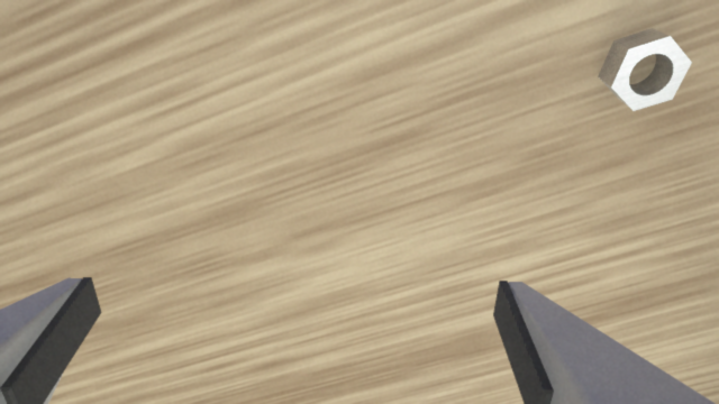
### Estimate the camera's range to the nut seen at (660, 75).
around 206 mm

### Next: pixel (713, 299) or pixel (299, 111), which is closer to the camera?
pixel (299, 111)

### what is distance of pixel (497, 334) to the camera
around 289 mm

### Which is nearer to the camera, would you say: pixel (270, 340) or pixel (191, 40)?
pixel (191, 40)

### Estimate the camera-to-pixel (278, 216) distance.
around 247 mm

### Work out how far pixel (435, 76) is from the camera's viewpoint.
around 212 mm

